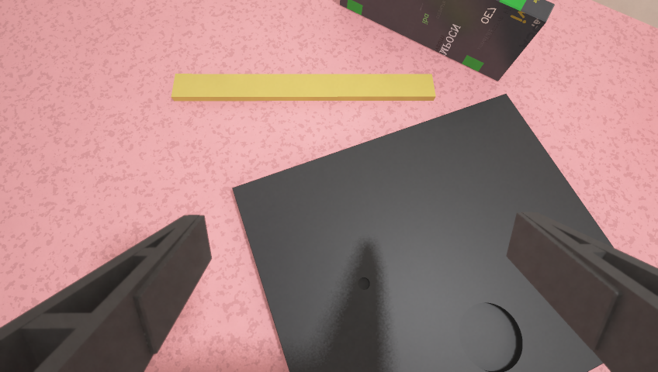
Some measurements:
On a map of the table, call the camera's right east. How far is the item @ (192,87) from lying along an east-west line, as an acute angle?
2°
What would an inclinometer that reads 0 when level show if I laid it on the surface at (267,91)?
0°
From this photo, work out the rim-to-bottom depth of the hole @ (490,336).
0.5 cm
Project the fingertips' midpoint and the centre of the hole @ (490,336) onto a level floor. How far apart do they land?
9.4 cm
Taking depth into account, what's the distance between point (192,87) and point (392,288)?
20.0 cm
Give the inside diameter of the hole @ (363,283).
0.7 cm
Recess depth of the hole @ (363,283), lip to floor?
0.3 cm
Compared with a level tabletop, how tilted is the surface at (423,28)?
90°
